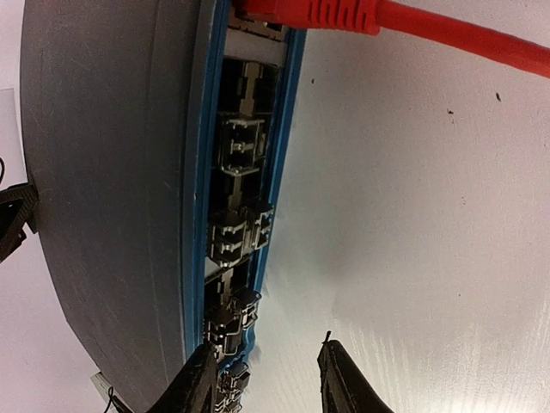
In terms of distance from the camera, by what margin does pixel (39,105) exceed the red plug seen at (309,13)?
100 mm
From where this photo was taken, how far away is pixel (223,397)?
130 mm
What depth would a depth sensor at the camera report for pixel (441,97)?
67 mm
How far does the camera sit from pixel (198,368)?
76 mm
